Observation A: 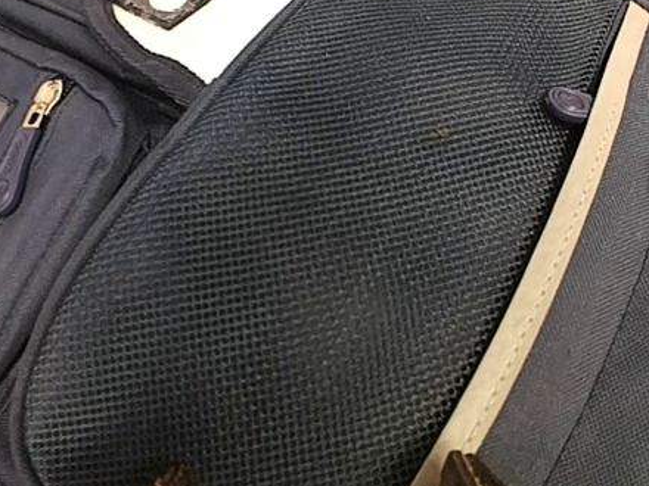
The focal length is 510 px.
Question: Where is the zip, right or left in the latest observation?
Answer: left

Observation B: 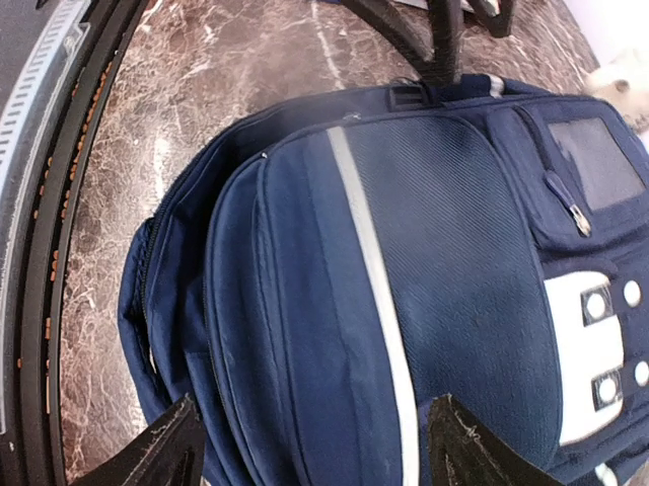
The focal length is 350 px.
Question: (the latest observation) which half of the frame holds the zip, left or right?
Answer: right

